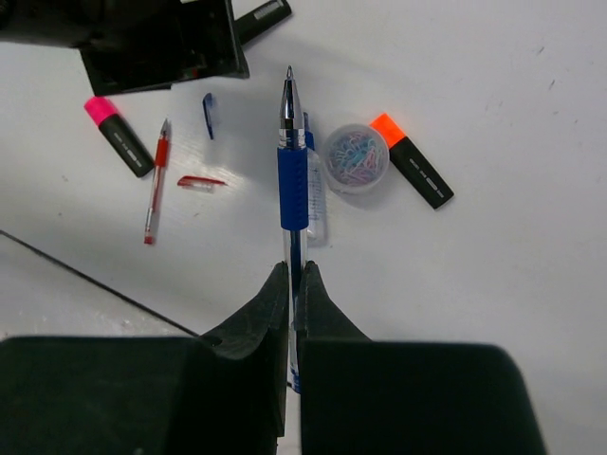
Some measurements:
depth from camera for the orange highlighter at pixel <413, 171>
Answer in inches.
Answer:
Somewhere near 14.0 in.
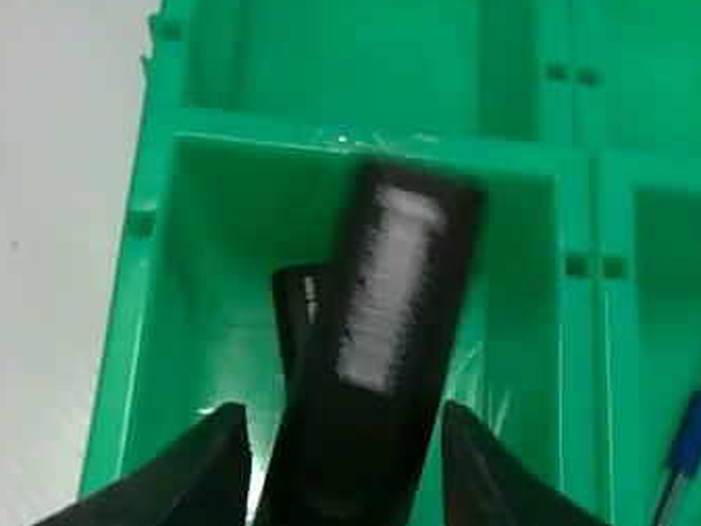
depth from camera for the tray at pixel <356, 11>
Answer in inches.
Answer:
Somewhere near 13.2 in.
